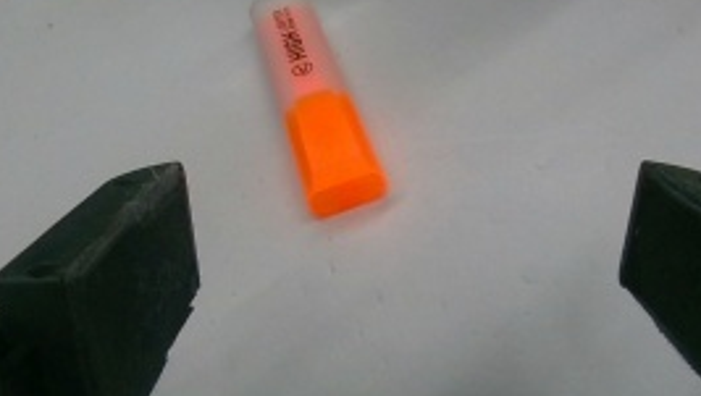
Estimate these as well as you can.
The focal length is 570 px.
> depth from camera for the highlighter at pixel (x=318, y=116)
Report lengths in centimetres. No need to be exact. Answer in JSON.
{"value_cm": 18}
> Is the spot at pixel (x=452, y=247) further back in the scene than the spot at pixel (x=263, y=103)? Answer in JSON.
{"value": false}
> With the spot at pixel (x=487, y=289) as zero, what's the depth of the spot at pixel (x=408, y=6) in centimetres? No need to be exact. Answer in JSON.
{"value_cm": 9}
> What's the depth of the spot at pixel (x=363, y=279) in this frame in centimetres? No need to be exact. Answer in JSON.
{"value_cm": 16}
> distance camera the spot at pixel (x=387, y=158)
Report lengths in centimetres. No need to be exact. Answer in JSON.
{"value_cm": 18}
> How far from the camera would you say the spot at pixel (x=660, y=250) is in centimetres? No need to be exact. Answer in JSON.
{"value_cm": 9}
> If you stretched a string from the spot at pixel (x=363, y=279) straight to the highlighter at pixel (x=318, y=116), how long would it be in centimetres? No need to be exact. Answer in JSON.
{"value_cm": 6}
